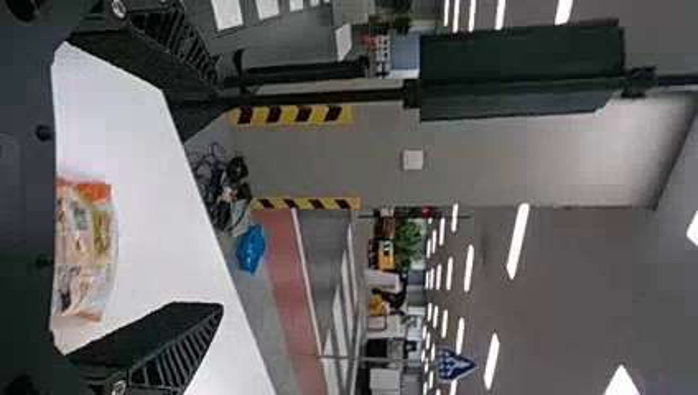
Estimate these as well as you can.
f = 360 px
* **closest to lens, the orange-edged bag @ <84, 247> or the surface at <392, 180>:** orange-edged bag @ <84, 247>
* **closest to lens, the surface at <162, 134> or the surface at <476, 241>:** surface at <162, 134>
* **closest to lens, the surface at <203, 116> or the surface at <446, 175>:** surface at <203, 116>
* **the surface at <298, 148> z-depth (meters):** 2.31
* **distance camera to the surface at <631, 171> (meters):** 2.14
